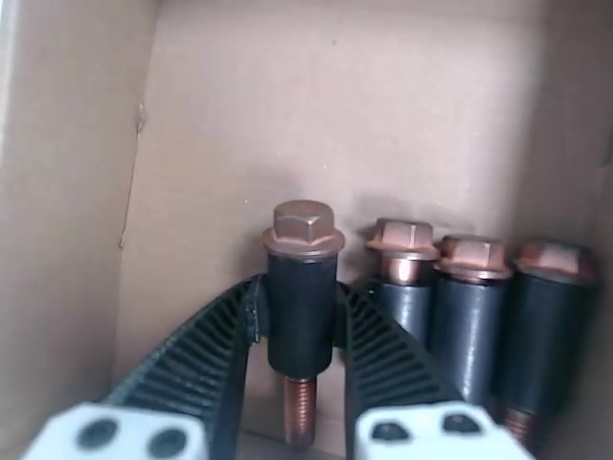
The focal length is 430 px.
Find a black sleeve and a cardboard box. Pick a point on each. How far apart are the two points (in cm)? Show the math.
Black sleeve: pixel (300, 331), depth ≈ 12.1 cm
Cardboard box: pixel (78, 192), depth ≈ 13.1 cm
Difference in the image plane ≈ 7.8 cm
Depth difference = 13.1 - 12.1 = 1.0 cm
Distance = sqrt(difference in the image plane^2 + depth difference^2) = sqrt(7.8^2 + 1.0^2) = 7.9 cm
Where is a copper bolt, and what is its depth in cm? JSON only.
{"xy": [302, 227], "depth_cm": 11.3}
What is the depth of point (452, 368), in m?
0.115
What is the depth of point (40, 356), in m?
0.127
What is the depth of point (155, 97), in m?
0.151
